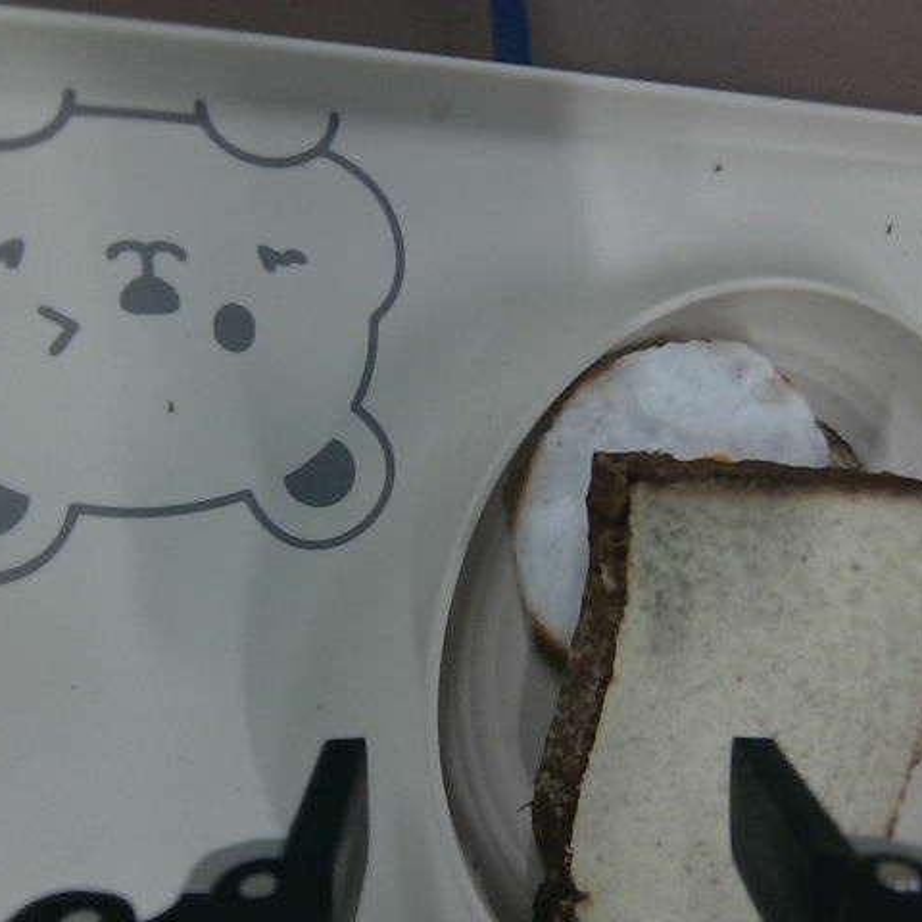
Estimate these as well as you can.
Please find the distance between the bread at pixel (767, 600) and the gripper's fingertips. The fingertips are 7.2 centimeters from the bread at pixel (767, 600).
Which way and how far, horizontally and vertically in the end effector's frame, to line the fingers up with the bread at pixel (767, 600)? The sideways and vertical offset from the gripper's axis to the bread at pixel (767, 600) is 5.3 centimeters to the right and 2.2 centimeters up.
